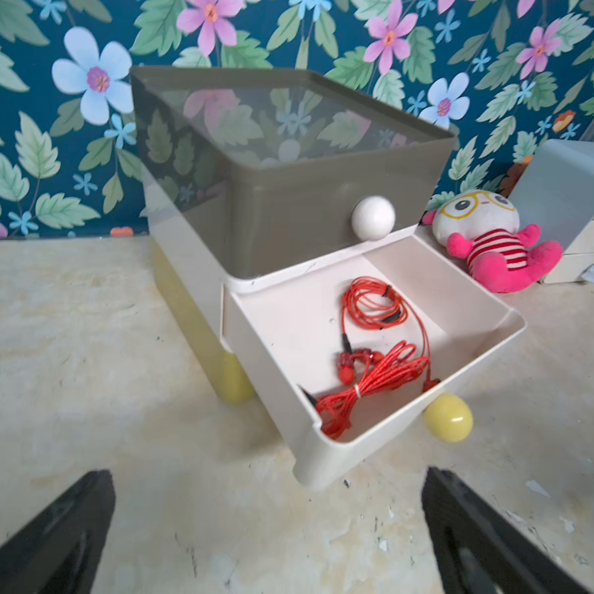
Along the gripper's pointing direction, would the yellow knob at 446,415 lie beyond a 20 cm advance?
No.
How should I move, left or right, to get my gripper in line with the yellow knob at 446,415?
Right.
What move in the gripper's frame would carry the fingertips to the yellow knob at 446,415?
Right by 11.0 cm; down by 7.0 cm; forward by 9.5 cm.
